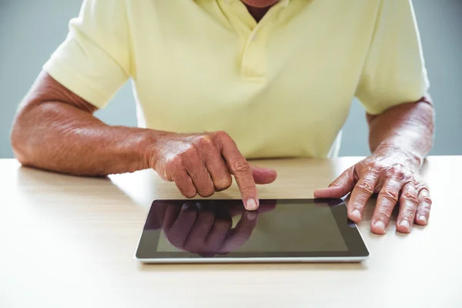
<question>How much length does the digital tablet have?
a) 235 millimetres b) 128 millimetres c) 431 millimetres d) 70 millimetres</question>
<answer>a</answer>
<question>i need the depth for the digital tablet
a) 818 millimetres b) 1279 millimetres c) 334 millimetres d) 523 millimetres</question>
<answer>a</answer>
